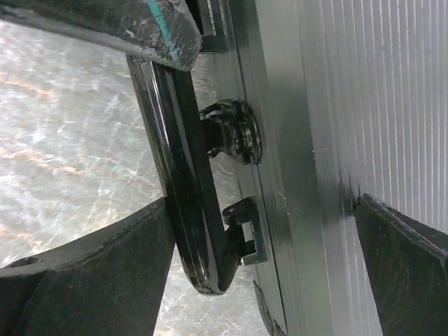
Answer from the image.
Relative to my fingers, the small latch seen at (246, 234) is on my left.
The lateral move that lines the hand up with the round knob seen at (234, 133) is 0.5 inches left.
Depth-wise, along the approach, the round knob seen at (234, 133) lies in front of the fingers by 0.7 inches.
